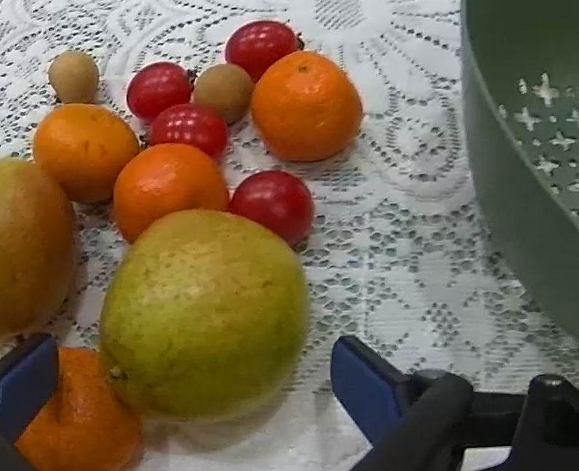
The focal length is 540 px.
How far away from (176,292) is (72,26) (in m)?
0.226

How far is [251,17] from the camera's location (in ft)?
0.922

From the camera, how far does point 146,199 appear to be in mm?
181

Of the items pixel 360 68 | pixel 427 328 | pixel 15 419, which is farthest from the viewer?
pixel 360 68

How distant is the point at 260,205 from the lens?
0.646 ft

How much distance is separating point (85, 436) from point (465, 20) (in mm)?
175

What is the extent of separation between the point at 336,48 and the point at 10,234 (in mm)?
184

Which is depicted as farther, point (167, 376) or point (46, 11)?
point (46, 11)

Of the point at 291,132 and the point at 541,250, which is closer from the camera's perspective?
the point at 541,250

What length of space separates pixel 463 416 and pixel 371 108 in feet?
0.603

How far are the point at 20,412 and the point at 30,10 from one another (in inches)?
11.38

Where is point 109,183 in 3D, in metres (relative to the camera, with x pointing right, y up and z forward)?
(-0.070, 0.020, 0.204)

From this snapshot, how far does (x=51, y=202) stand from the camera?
0.175 metres

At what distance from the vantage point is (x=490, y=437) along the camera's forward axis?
9.1 centimetres

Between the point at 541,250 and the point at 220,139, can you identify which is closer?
the point at 541,250

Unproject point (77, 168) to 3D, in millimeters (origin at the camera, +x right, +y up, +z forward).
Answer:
(-81, 26, 198)

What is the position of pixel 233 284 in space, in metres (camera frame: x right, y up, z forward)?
(-0.015, -0.013, 0.143)

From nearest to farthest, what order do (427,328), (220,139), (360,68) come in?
(427,328) → (220,139) → (360,68)

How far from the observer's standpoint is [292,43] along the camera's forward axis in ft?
0.795

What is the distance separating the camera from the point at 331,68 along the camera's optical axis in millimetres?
212

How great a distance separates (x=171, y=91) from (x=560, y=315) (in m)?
0.181

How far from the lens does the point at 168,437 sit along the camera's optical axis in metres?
0.179

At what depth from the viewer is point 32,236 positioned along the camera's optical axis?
0.165 meters
